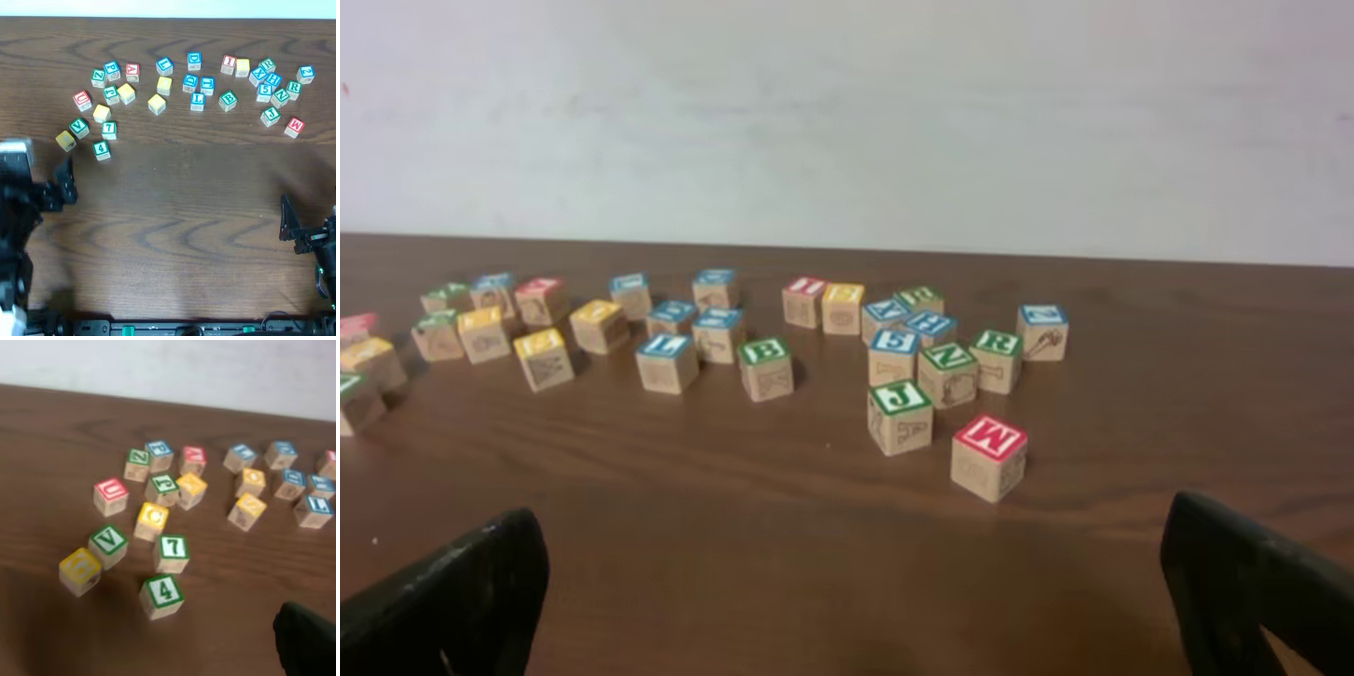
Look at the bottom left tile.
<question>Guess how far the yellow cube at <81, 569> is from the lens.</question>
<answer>299 millimetres.</answer>
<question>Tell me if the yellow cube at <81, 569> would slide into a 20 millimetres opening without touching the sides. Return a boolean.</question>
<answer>False</answer>
